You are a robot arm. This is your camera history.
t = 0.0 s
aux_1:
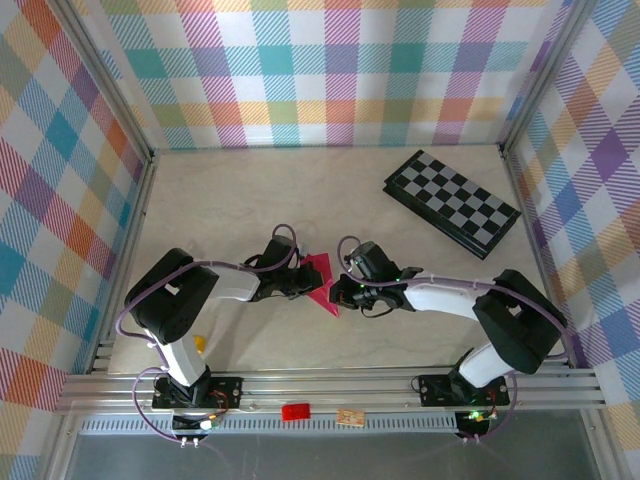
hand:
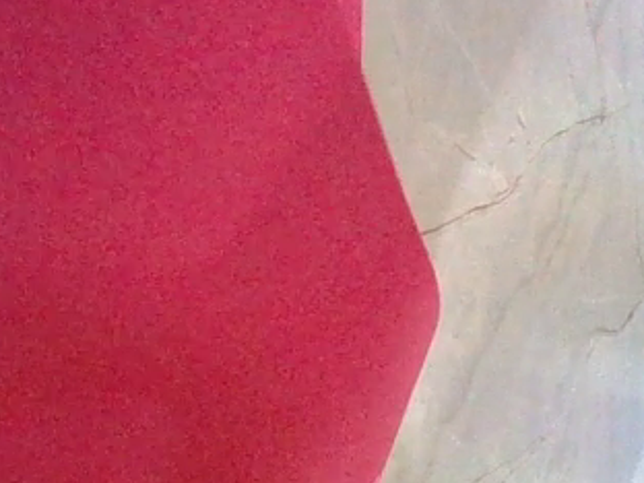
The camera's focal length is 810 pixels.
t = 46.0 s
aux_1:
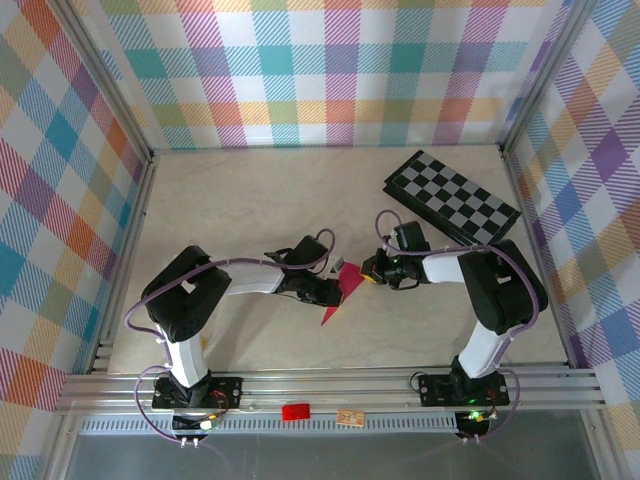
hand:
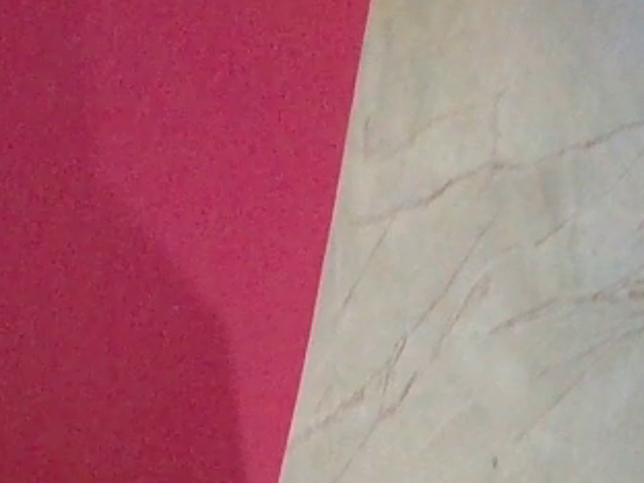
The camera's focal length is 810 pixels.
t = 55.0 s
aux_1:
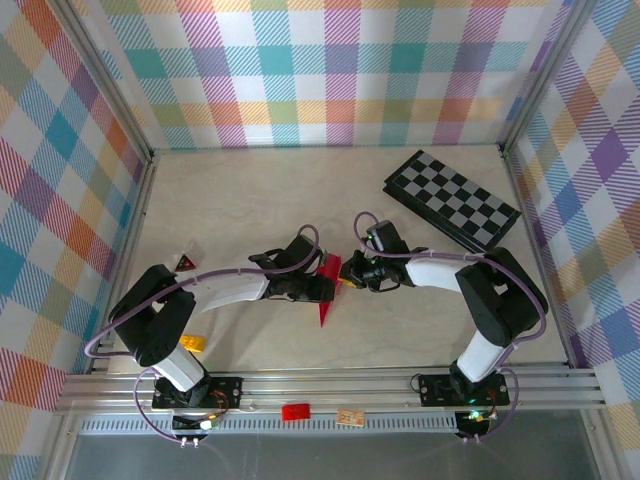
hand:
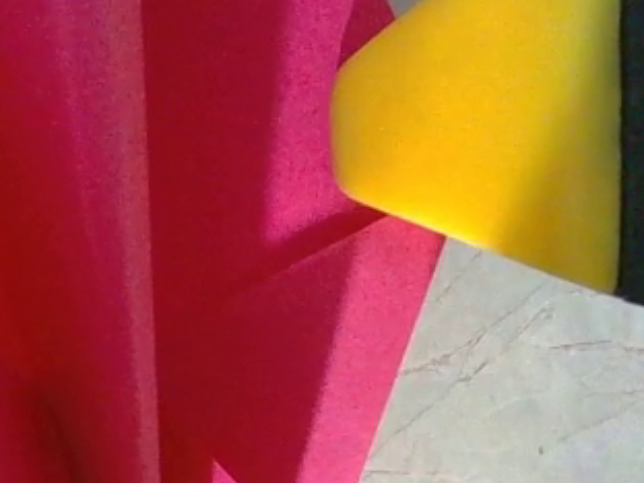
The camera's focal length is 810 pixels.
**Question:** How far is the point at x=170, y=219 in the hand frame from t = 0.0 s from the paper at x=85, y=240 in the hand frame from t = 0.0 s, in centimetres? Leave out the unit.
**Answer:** 1.0

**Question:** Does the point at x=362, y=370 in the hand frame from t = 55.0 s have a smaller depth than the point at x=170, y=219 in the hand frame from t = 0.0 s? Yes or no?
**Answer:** No

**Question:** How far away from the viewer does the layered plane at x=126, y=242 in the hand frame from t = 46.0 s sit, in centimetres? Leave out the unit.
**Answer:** 7.7

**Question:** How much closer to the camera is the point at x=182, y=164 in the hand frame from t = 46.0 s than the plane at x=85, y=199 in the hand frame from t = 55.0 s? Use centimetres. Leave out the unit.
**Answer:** 2.3

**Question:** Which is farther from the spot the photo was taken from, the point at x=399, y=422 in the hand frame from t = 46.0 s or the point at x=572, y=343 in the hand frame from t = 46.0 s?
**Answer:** point at x=572, y=343 in the hand frame from t = 46.0 s

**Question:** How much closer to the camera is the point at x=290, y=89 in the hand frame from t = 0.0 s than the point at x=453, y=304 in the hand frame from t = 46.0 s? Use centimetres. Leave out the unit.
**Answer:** 2.9

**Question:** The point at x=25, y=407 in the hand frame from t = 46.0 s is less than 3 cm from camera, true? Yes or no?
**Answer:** No

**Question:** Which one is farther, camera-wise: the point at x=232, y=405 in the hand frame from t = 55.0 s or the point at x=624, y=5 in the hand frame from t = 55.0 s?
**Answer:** point at x=232, y=405 in the hand frame from t = 55.0 s

